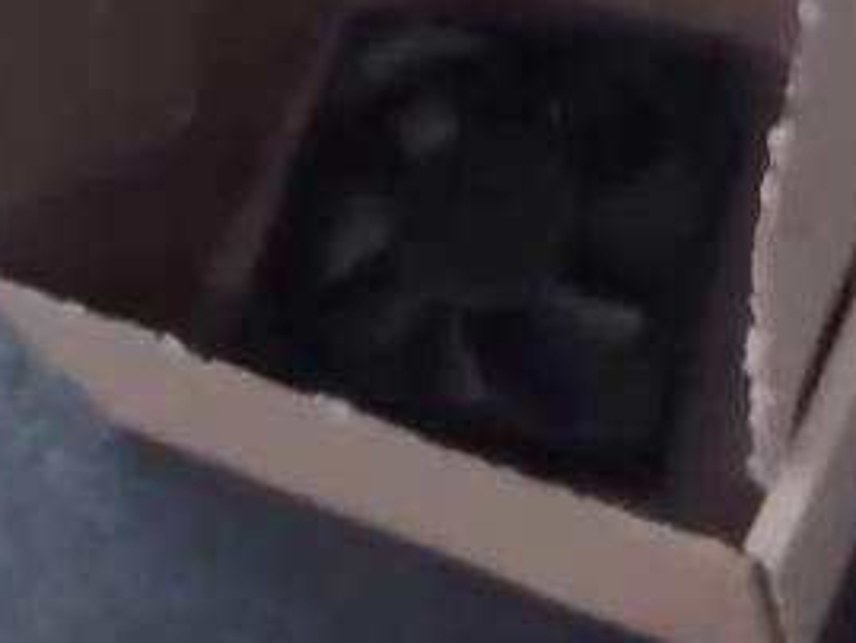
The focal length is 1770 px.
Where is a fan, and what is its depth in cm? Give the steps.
Pixel: (491, 256)
Endpoints: (298, 164), (706, 276)
Apparent size = √((706 − 298)² + (276 − 164)²) = 423 px
True size ≈ 9.6 cm
Distance = focal length × true size ÷ apparent size = 1770 × 9.6 ÷ 423 = 40.2 cm
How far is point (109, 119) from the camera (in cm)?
35.6
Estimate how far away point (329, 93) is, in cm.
39.2
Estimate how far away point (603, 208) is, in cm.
37.5
